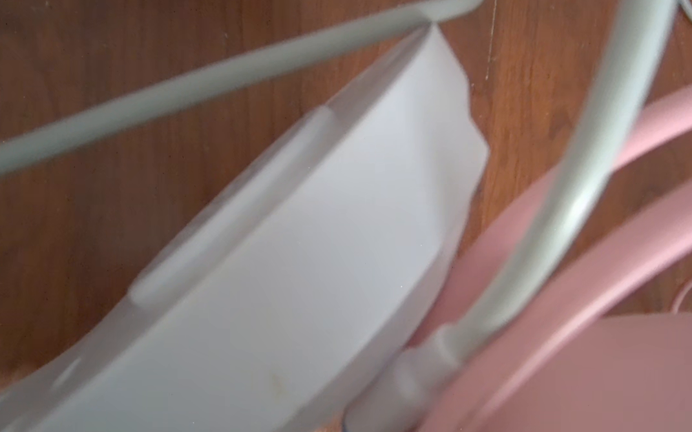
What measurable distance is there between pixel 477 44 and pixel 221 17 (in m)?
0.10

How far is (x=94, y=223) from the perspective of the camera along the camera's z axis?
0.13m

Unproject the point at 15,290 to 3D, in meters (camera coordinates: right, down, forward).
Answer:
(-0.087, 0.019, 0.124)

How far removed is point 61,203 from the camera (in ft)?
0.41

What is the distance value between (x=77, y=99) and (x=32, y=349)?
0.213ft

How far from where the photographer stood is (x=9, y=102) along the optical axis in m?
0.12

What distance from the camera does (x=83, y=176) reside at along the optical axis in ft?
0.42

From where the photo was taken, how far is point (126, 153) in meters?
0.13

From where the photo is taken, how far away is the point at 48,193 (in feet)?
0.41

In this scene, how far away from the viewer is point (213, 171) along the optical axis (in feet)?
0.46

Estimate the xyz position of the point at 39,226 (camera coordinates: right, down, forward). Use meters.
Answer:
(-0.081, 0.003, 0.125)

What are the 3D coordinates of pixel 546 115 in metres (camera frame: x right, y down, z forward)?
(0.089, -0.041, 0.186)

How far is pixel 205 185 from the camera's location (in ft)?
0.45

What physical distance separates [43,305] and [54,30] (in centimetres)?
6.8

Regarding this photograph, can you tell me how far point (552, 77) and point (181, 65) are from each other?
0.487ft

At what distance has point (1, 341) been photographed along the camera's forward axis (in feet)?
0.41
